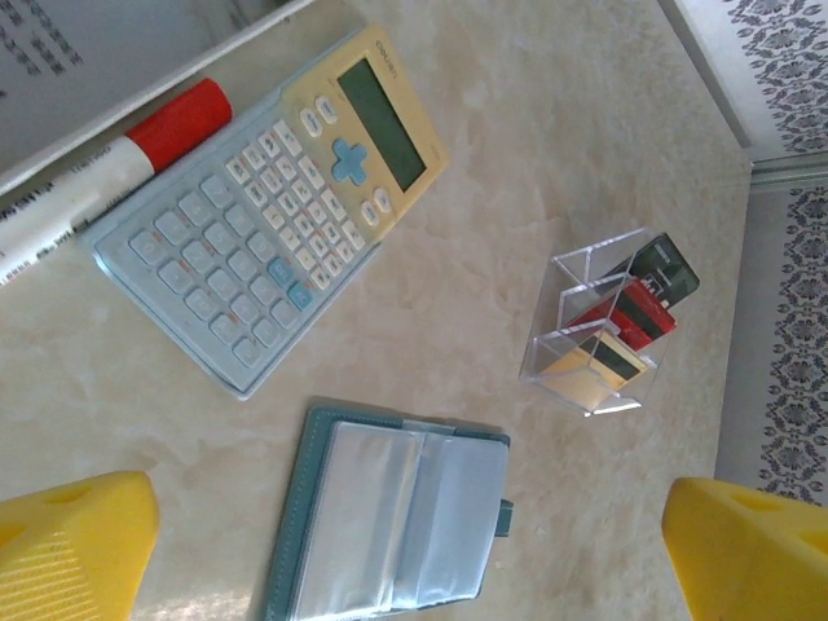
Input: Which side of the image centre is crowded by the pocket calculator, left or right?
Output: left
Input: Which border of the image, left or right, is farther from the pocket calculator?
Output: right
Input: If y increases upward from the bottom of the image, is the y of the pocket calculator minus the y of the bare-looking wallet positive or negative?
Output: positive
